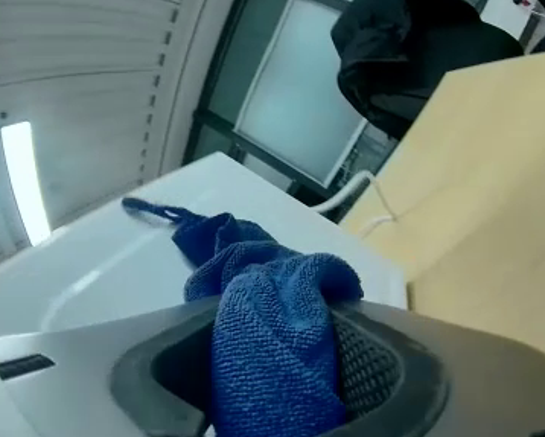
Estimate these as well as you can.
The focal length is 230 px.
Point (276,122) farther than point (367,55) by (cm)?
190 centimetres.
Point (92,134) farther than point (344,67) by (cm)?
129 centimetres.
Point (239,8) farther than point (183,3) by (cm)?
26 centimetres.
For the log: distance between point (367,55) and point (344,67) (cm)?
8 centimetres.
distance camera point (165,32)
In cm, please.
177 centimetres.
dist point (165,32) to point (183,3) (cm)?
35 centimetres.
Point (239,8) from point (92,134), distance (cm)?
207 centimetres.
